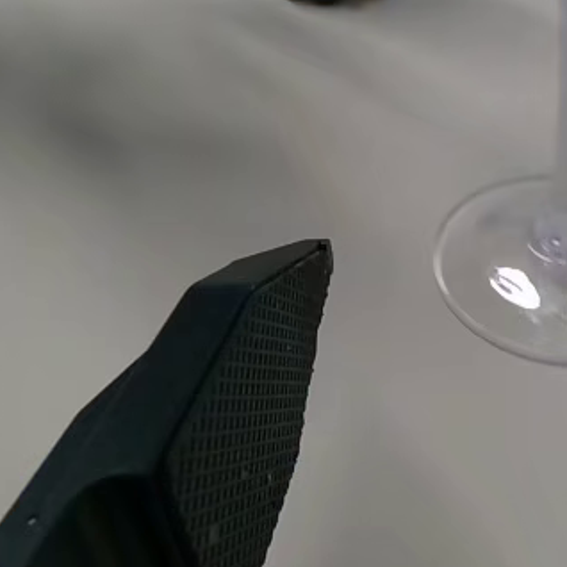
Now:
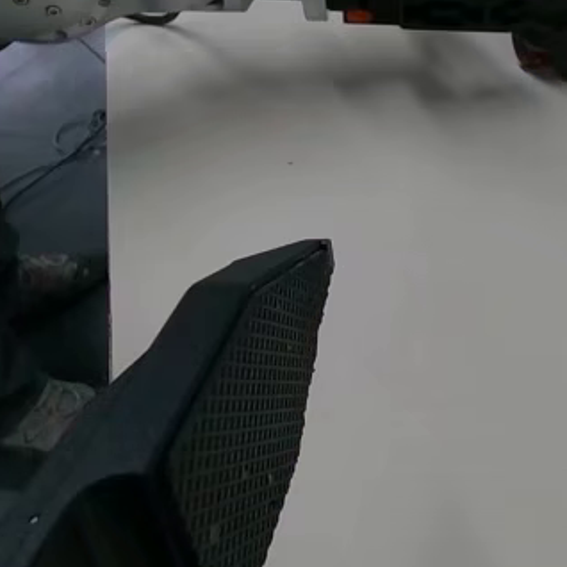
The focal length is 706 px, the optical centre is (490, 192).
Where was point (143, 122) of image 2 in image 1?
out of view
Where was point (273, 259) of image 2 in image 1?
on the gripper
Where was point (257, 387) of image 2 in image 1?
on the gripper
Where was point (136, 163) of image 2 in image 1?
out of view
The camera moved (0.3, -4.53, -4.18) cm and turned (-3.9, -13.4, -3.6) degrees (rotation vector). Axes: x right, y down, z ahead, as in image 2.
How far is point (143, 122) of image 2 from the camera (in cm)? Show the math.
In image 1: out of view, so can't triangulate
Depth by eye: about 36.3 cm
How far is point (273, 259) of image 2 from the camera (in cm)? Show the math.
In image 1: it moves with the camera, so can't triangulate
Depth by eye: about 8.9 cm
